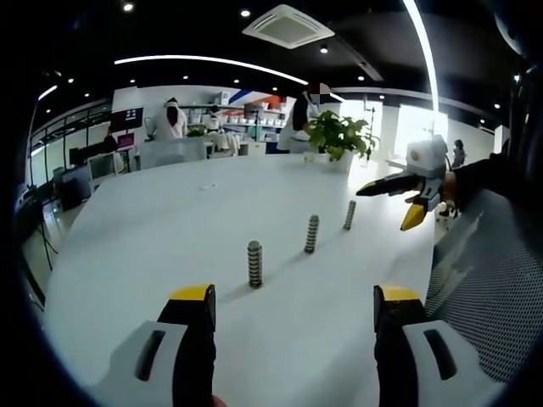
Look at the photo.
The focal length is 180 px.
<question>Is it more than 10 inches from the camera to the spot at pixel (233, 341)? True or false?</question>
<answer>false</answer>
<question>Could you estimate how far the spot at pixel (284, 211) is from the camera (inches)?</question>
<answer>15.8 inches</answer>
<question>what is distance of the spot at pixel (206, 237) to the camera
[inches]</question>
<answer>10.8 inches</answer>
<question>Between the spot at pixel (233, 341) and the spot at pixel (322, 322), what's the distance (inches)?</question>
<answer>3.5 inches</answer>
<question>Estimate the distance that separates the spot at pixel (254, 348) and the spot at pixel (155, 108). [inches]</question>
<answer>182.0 inches</answer>
